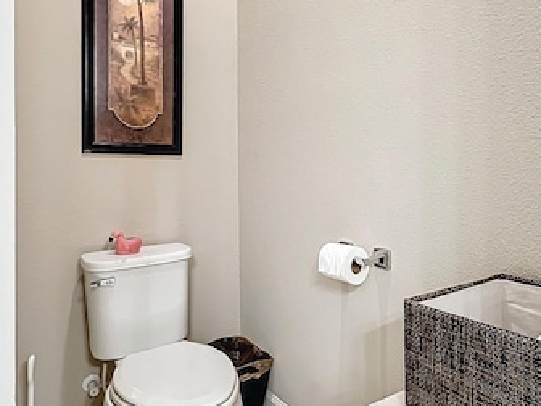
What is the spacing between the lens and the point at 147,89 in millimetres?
1855

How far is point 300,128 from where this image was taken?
163 cm

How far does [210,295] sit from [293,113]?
89cm

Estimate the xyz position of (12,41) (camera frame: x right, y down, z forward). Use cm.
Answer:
(-28, -18, 52)

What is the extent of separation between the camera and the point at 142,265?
1.74 m

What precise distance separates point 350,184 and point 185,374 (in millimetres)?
761

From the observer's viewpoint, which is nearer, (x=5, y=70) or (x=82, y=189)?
(x=5, y=70)

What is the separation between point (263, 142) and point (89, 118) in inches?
25.8

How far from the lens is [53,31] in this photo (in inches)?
67.2

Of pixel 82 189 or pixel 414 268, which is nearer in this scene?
pixel 414 268

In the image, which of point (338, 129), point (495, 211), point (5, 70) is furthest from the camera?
point (338, 129)

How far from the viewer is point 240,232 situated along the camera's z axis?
2.09 meters

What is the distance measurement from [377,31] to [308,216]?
0.66 m

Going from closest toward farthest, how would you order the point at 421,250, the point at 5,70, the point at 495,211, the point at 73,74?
the point at 5,70 → the point at 495,211 → the point at 421,250 → the point at 73,74

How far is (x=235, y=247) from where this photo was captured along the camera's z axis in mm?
2108

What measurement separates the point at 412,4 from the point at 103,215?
53.0 inches

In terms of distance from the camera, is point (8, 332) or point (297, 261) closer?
point (8, 332)

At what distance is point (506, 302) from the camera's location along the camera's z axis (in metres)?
0.94

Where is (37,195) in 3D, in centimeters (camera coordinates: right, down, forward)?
(-81, -3, 173)

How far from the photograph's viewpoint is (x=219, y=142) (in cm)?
204

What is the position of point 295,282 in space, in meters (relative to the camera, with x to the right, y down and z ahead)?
(0.10, 0.29, 1.71)

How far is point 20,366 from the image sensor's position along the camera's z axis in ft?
5.78

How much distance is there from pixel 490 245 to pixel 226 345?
132 cm
